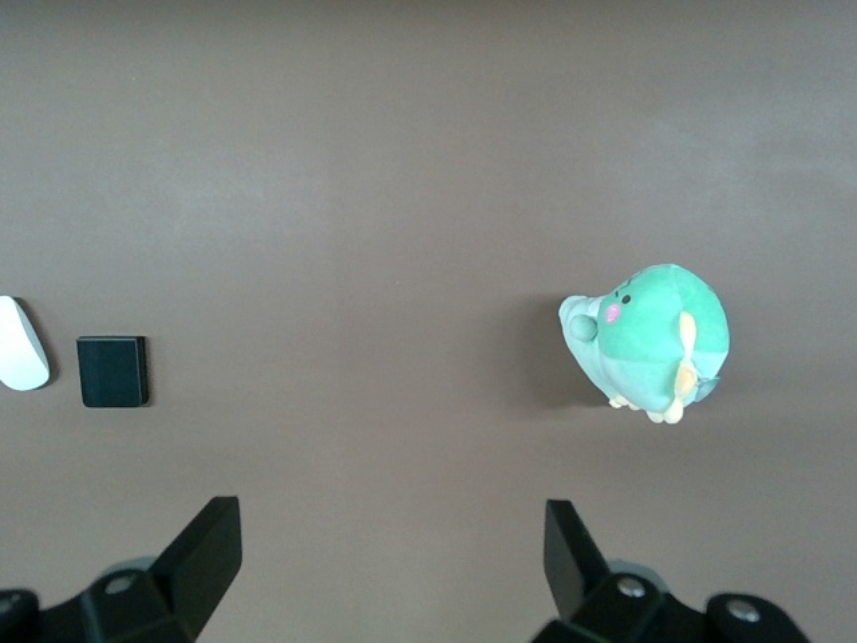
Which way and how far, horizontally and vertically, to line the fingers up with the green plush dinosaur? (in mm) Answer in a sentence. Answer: The move is 187 mm right and 19 mm up.
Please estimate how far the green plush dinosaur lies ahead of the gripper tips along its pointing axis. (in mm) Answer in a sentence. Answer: The green plush dinosaur is 251 mm ahead.
